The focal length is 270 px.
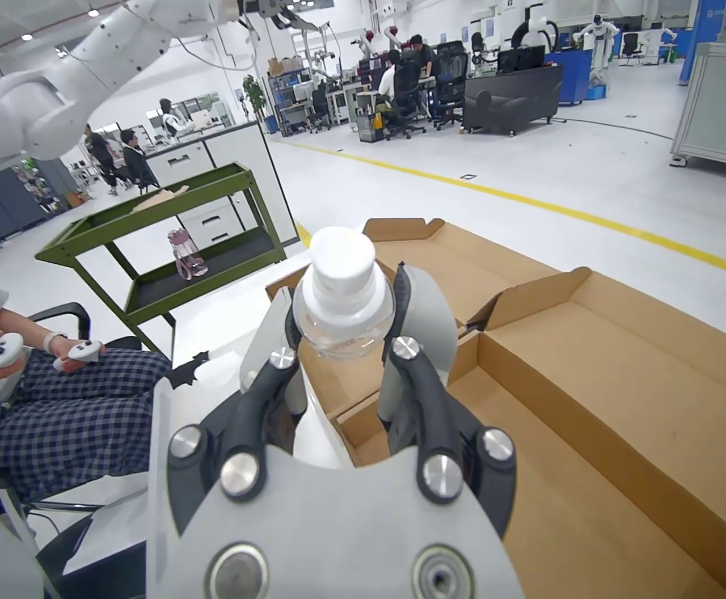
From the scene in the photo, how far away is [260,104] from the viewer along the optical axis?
5.571 m

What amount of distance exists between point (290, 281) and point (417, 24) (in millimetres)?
7257

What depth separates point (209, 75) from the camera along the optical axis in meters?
5.399

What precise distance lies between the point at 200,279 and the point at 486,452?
4.250ft

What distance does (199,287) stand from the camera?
3.422 ft

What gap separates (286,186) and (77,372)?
123.08 inches

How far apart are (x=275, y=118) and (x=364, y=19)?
288.0cm

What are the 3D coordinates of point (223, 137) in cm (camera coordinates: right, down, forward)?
(-81.4, -95.3, 167.4)

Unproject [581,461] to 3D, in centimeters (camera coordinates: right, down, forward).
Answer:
(24.4, 18.4, 26.4)

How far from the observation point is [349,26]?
212.15 inches

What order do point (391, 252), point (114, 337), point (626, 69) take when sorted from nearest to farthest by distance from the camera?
1. point (391, 252)
2. point (114, 337)
3. point (626, 69)

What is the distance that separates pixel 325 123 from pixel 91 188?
16.320 feet

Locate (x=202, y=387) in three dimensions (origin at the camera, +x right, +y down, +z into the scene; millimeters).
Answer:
(-230, 151, 408)

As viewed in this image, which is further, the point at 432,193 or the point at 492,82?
the point at 492,82

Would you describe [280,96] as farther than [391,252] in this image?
Yes

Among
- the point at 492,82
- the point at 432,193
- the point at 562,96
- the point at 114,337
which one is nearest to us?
the point at 114,337

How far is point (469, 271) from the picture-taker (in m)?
0.512

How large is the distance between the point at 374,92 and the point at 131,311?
4373 mm

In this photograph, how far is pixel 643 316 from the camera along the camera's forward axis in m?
0.349

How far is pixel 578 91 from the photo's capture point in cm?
357.6

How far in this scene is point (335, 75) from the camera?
530.4cm

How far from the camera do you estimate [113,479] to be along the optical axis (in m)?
0.664

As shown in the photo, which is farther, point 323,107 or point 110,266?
point 323,107
